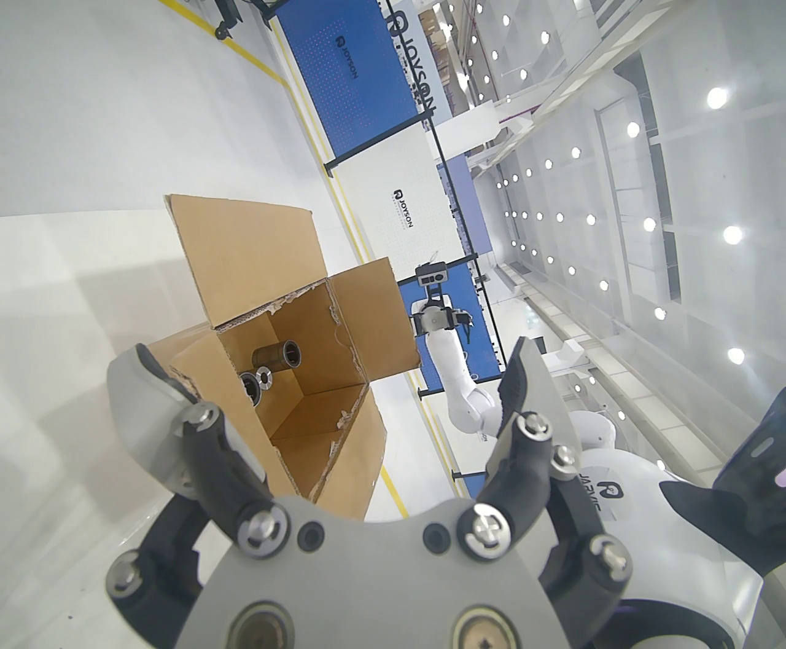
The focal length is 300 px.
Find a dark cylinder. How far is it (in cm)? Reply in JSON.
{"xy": [277, 357], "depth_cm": 50.8}
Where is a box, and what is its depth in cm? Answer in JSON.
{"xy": [315, 431], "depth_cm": 49.0}
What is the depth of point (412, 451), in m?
3.143
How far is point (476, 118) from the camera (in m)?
4.995
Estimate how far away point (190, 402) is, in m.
0.079
